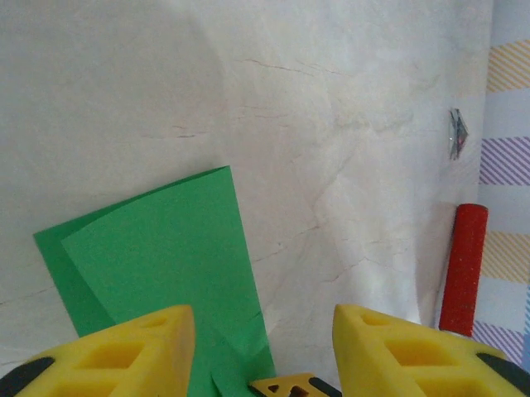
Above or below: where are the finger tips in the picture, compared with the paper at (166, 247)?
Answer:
below
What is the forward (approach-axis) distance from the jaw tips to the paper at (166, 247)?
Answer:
approx. 2.5 inches
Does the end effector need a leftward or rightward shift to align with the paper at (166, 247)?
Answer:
left
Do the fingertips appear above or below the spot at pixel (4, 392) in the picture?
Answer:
above
